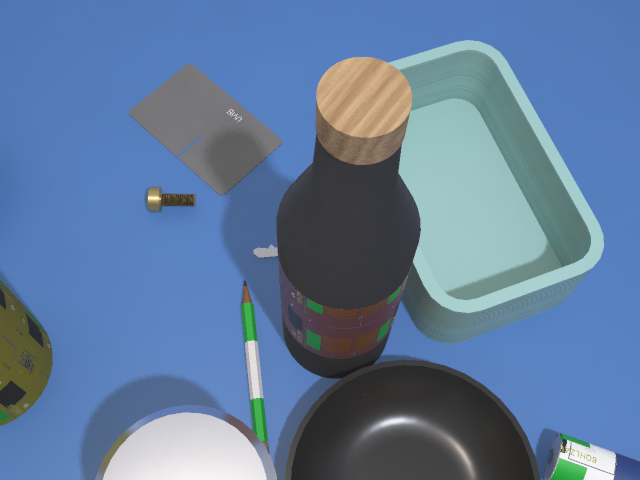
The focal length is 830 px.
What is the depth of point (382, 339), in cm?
42.3
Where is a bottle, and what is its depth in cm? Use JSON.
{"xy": [348, 223], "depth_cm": 30.4}
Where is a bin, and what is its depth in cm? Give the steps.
Location: (486, 198)
Edge pixels: (422, 52), (522, 319)
Size in pixels = sqrt((522 - 422)^2 + (319 - 52)^2) = 285 px
True size: about 16.4 cm
Distance from the camera = focal length * true size / size in pixels = 830 * 16.4 / 285 = 47.8 cm
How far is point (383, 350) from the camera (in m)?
0.464
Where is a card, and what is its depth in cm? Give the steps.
Location: (205, 128)
Edge pixels: (178, 157), (231, 97)
Size in pixels = sqrt((231 - 178)^2 + (157 - 97)^2) = 80 px
True size: about 5.3 cm
Distance from the camera = focal length * true size / size in pixels = 830 * 5.3 / 80 = 55.0 cm
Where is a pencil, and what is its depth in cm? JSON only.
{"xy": [254, 368], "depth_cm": 45.2}
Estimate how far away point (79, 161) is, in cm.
50.9
